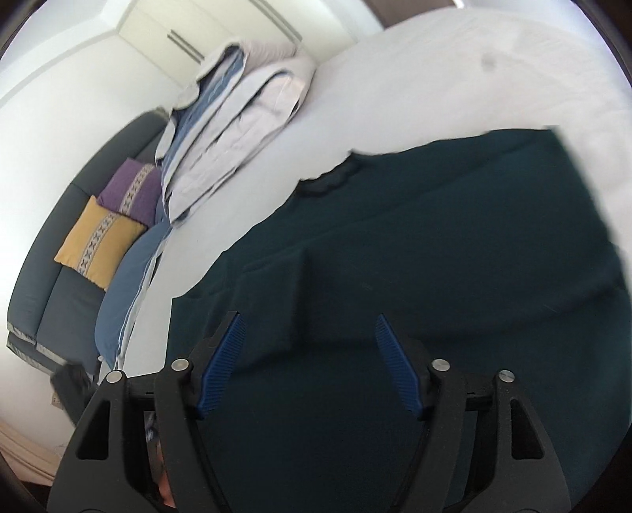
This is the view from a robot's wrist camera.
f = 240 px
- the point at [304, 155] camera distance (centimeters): 40
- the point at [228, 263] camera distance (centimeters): 34
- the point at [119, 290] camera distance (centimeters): 73
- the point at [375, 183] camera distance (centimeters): 23
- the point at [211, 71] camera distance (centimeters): 54
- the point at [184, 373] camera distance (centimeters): 7
